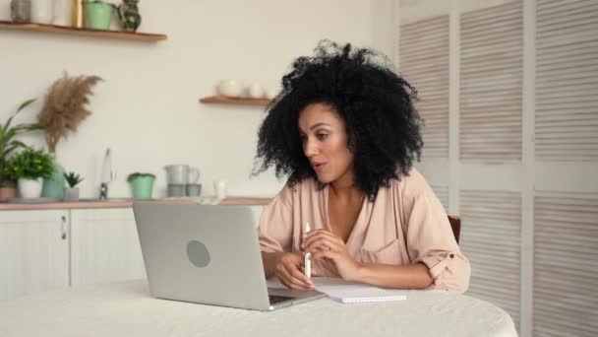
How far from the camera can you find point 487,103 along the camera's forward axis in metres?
3.94

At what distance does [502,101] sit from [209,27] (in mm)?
1762

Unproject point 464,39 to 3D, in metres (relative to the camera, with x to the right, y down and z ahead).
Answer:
(0.93, -0.72, 4.08)

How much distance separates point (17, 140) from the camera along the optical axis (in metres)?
3.83

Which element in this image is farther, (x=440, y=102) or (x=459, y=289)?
(x=440, y=102)

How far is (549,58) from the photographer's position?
359 cm

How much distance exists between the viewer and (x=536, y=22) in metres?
3.67

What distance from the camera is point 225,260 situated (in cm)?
151

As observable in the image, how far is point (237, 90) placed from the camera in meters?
4.28

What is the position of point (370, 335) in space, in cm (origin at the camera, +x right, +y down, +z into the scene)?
(13, 30, 131)

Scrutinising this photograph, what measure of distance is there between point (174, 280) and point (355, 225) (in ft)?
2.07

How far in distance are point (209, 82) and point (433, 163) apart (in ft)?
4.66

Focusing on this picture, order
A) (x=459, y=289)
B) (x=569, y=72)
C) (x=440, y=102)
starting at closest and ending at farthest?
(x=459, y=289) < (x=569, y=72) < (x=440, y=102)

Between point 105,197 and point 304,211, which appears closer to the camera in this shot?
point 304,211

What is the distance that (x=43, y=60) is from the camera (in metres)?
3.91

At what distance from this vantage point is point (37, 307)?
62.0 inches

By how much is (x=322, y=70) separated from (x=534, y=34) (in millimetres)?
1884

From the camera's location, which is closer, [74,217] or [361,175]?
[361,175]

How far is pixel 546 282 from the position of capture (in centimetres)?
359

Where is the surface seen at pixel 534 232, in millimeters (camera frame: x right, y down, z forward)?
(1186, 319, 3654)

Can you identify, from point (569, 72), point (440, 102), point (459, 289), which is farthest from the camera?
point (440, 102)

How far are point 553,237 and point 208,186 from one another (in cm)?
198

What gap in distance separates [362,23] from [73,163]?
6.87ft
